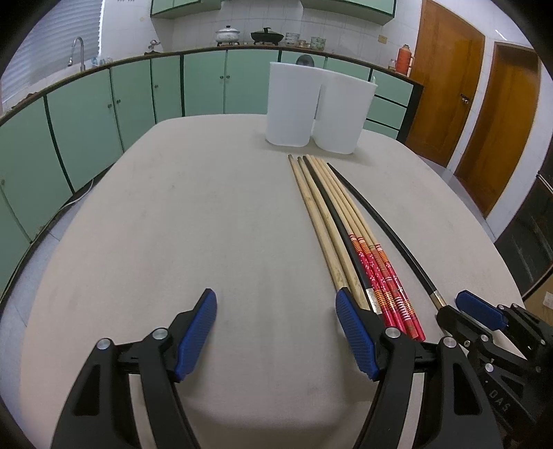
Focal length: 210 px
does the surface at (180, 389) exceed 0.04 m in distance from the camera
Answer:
yes
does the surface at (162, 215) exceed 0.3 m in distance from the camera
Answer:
no
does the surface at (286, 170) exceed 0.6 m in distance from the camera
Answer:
no
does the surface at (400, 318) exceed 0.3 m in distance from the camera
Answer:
no
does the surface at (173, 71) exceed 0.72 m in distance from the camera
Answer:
yes
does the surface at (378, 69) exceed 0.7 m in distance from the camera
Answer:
yes
